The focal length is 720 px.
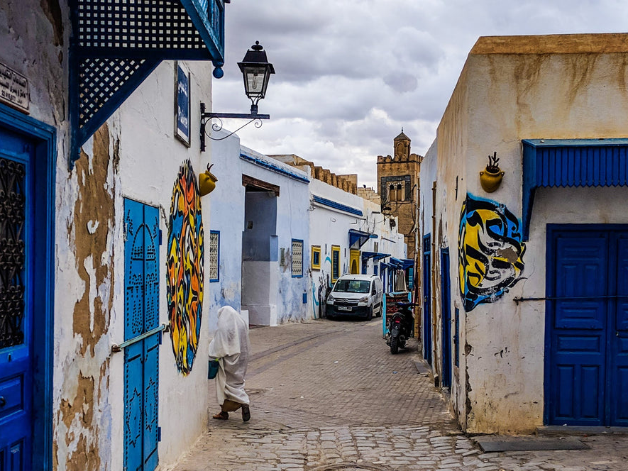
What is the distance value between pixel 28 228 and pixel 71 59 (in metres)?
1.00

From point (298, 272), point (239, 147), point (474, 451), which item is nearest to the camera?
point (474, 451)

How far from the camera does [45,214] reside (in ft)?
12.3

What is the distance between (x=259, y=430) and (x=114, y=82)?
5.26 metres

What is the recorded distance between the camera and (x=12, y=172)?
3.56 metres

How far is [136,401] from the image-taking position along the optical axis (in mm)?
5529

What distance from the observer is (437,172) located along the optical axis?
1099 centimetres

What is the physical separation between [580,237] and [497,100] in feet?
5.53

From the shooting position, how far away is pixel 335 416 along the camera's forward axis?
9.04m

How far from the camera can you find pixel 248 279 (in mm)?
21861

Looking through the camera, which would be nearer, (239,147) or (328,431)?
(328,431)

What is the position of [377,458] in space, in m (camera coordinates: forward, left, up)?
(7.05, -0.62, -2.18)

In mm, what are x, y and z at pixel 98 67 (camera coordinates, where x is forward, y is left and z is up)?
(4074, 1208, 944)

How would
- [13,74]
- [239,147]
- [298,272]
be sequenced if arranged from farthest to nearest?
[298,272] > [239,147] > [13,74]

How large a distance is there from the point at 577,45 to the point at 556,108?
0.77m

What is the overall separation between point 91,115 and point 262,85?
4.74 metres

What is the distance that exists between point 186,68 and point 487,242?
357cm

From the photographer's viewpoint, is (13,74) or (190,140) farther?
(190,140)

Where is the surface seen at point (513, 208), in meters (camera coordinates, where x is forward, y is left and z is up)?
(7.53, -2.08, 0.29)

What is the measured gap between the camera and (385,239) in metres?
40.5

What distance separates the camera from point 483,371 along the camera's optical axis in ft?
24.8

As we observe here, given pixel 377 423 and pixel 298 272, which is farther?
pixel 298 272

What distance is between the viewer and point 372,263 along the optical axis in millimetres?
36896
